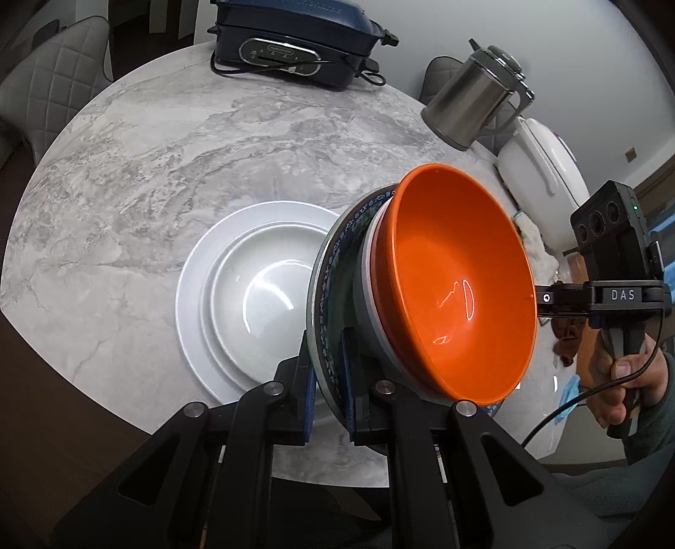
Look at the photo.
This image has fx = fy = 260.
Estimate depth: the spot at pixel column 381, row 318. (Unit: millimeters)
93 millimetres
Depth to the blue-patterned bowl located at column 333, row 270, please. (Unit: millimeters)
109 millimetres
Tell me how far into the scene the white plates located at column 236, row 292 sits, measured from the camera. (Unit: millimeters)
216 millimetres
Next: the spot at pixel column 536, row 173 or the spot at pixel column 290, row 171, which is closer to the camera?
The spot at pixel column 290, row 171
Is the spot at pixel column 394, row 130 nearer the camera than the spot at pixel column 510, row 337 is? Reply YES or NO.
NO
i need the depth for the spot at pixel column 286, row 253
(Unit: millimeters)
247 millimetres
